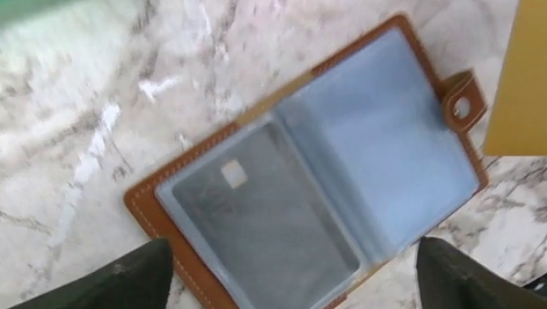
Out of pixel (468, 238) and pixel (116, 156), the one further from the camera is pixel (468, 238).
Between pixel (87, 296) and pixel (253, 276), the lens is nearest to pixel (87, 296).
The camera is separated from pixel (130, 243) by 0.219m.
The depth of pixel (406, 109) is 0.241m.
Between pixel (385, 216) and pixel (130, 243), the distance is 0.119m.
By my estimate, pixel (385, 216) is 0.243m from the camera.
The actual distance between pixel (468, 238) and pixel (253, 276) is close to 0.125m.
